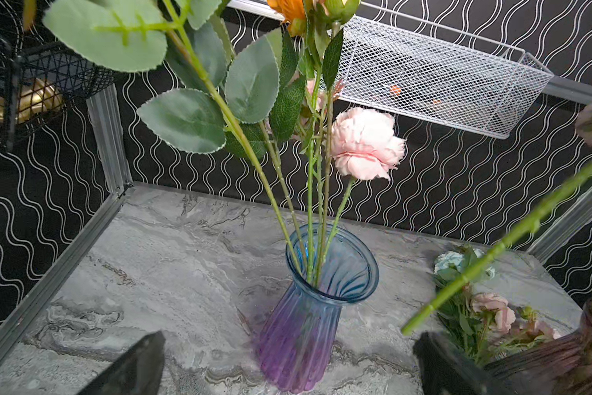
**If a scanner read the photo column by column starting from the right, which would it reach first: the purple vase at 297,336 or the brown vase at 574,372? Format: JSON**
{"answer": "the brown vase"}

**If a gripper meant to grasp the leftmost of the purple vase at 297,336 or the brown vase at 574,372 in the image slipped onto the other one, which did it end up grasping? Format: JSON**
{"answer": "the brown vase"}

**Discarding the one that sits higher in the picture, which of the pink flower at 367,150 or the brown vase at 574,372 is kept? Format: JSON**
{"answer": "the brown vase"}

